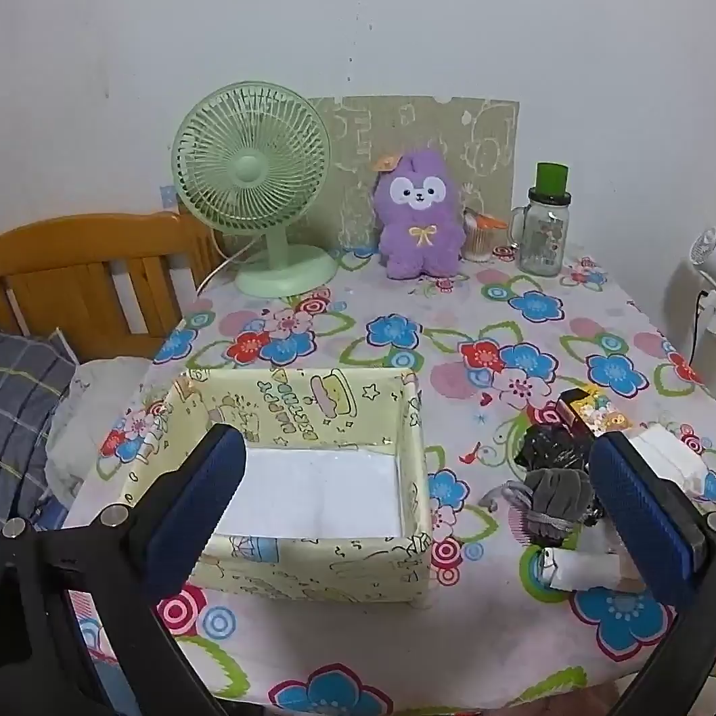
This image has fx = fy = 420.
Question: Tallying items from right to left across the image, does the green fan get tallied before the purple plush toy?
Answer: No.

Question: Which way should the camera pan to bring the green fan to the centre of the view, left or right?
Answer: Left.

